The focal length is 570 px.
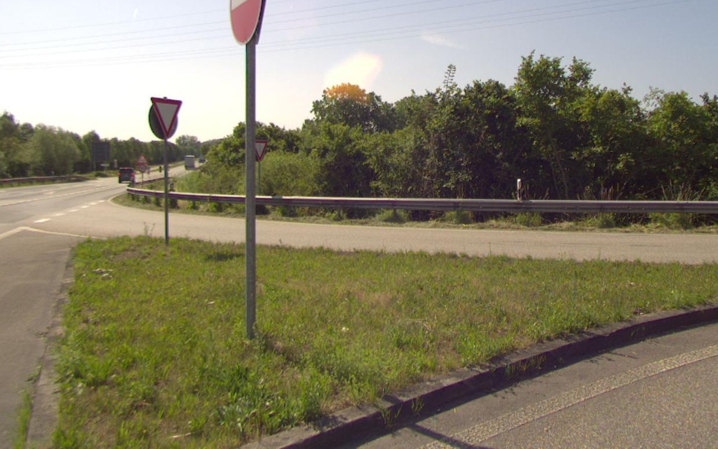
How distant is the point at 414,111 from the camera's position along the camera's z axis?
23921 millimetres

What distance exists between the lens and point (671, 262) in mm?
8356

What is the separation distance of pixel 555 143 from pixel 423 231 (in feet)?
30.8

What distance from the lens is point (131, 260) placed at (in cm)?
918

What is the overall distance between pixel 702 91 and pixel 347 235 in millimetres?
18997

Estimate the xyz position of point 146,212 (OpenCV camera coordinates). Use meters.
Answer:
(-8.11, -0.45, 22.44)

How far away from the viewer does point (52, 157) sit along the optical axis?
76.7 metres

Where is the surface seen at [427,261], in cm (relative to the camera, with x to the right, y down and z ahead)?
(106, 55, 882)

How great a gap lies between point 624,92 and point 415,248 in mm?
14212

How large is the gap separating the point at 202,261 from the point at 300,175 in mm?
22932

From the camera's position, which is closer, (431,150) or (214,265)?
(214,265)

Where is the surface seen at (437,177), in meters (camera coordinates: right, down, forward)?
(3.35, -1.92, 24.21)

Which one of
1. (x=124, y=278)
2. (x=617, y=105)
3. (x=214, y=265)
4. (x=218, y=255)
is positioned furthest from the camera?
(x=617, y=105)

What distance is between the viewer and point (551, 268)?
8.31 metres

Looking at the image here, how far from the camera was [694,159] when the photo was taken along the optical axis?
20.7 meters

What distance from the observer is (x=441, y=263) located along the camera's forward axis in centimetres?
864

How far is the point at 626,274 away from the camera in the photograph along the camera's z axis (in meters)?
7.73

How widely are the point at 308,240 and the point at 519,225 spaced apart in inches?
236

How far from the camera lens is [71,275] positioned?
7.72 meters

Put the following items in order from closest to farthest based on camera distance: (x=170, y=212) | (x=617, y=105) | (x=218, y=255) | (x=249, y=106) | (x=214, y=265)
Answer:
(x=249, y=106) < (x=214, y=265) < (x=218, y=255) < (x=617, y=105) < (x=170, y=212)

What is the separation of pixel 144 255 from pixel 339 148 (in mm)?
17380

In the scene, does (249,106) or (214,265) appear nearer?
(249,106)

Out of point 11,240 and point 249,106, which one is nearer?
point 249,106
